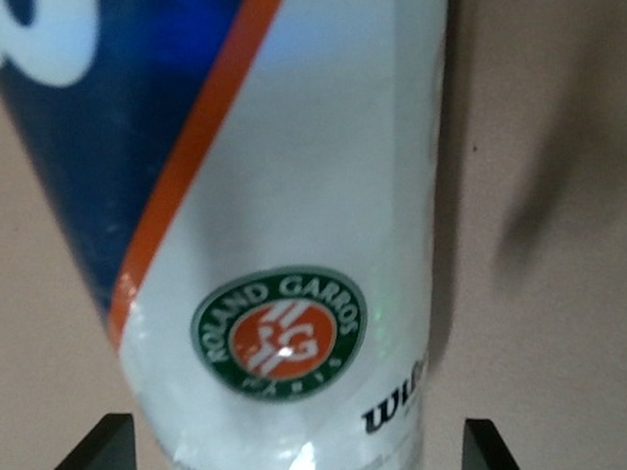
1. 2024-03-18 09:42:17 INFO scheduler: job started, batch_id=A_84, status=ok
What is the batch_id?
The batch_id is A_84.
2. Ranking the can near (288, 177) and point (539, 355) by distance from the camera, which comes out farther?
Point (539, 355)
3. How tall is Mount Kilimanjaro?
Mount Kilimanjaro is about 5,895 metres tall.
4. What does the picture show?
A white and blue Wilson can with an orange stripe and a Roland Garros Paris logo is seen against a plain beige surface, with two dark gripper tips at the bottom edge.
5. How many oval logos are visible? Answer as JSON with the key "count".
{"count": 1}
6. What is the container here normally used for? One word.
Storage
